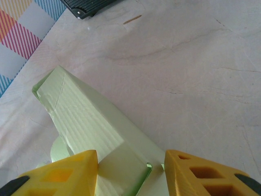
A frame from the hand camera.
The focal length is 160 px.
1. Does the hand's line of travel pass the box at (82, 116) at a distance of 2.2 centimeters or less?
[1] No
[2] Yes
1
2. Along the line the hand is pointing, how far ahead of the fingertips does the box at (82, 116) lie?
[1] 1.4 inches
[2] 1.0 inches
1
